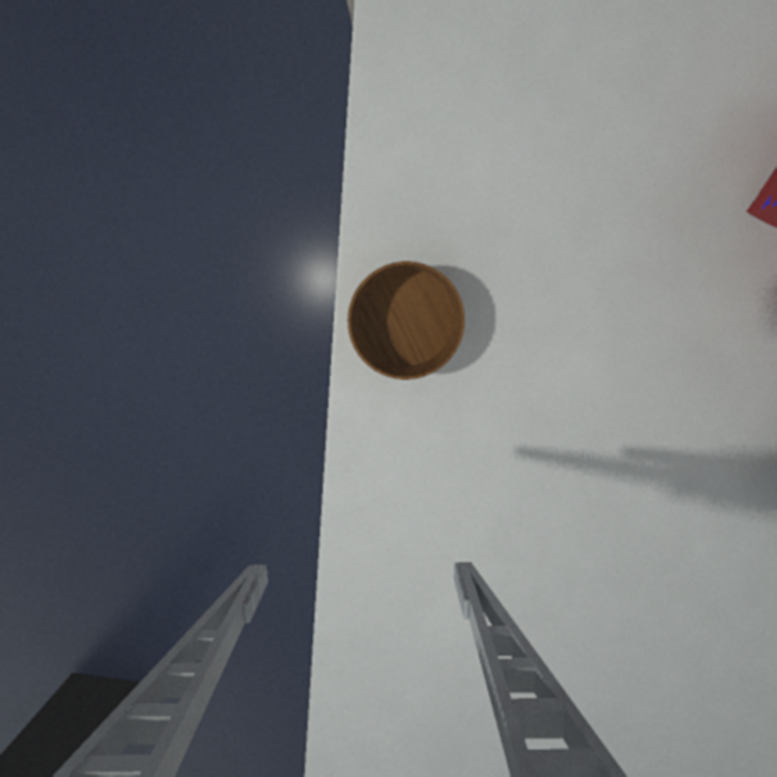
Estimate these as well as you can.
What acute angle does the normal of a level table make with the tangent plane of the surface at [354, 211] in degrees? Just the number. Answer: 90
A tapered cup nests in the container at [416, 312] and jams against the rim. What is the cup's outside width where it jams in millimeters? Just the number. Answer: 67
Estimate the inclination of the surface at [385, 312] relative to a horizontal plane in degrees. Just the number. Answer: 0
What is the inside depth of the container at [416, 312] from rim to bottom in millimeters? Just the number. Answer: 30
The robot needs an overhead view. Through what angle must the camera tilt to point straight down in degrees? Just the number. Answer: 16
